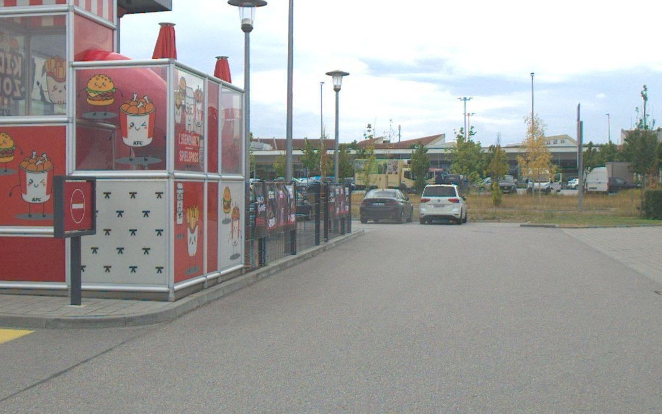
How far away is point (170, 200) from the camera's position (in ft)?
31.0

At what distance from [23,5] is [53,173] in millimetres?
1871

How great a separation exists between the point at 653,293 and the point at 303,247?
6731 mm

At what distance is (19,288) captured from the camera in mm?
9699

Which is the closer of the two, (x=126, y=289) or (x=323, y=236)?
(x=126, y=289)

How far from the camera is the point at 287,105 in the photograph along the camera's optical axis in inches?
637

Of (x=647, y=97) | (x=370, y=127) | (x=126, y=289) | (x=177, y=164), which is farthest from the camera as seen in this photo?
(x=370, y=127)

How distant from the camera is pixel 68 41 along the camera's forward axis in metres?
9.52

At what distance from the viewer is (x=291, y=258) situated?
14777 millimetres

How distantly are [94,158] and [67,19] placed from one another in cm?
161

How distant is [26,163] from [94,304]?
188cm

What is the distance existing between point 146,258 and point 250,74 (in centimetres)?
496

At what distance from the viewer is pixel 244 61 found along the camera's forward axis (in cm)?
1367

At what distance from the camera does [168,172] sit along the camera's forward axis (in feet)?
31.0

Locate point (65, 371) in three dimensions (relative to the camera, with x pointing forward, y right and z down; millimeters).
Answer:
(6609, -2043, 1208)

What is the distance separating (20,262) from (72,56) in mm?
2318

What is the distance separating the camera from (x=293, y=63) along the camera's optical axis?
16.2 meters

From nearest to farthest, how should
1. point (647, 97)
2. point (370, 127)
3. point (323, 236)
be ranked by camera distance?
point (323, 236) → point (647, 97) → point (370, 127)

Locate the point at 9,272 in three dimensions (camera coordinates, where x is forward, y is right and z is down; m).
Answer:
(9.77, -3.69, 0.72)

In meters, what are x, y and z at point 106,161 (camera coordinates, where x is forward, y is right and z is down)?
(10.56, -2.78, -0.53)

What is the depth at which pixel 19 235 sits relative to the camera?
383 inches

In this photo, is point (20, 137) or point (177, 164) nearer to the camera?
point (20, 137)

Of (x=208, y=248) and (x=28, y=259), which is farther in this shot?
(x=208, y=248)
